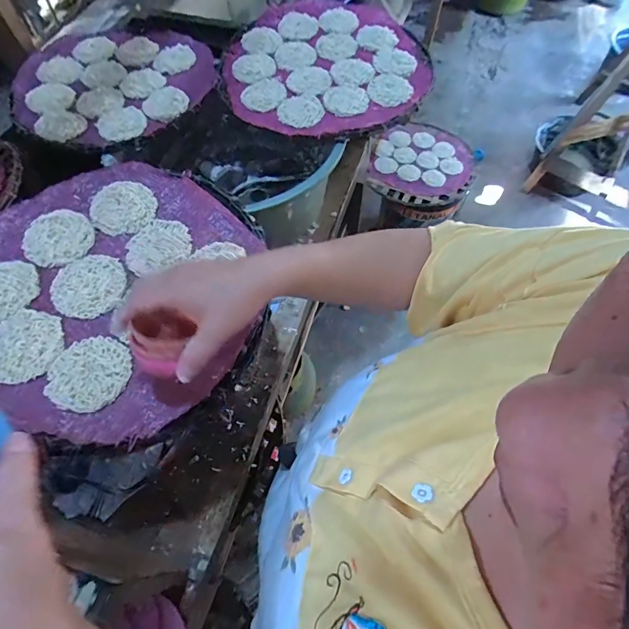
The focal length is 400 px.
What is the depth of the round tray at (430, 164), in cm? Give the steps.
Edges: (369, 158), (481, 157)
Physical span ≈ 40.2 cm
Span in the image = √((481 - 369)² + (158 - 157)²) = 112 px
Depth = focal length · physical span / span in the image = 400 · 40.2 / 112 = 143.6 cm
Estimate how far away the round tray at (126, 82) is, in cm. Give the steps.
Edges: (11, 102), (217, 77)
Physical span ≈ 38.3 cm
Span in the image = √((217 - 11)² + (102 - 77)²) = 208 px
Depth = focal length · physical span / span in the image = 400 · 38.3 / 208 = 73.7 cm
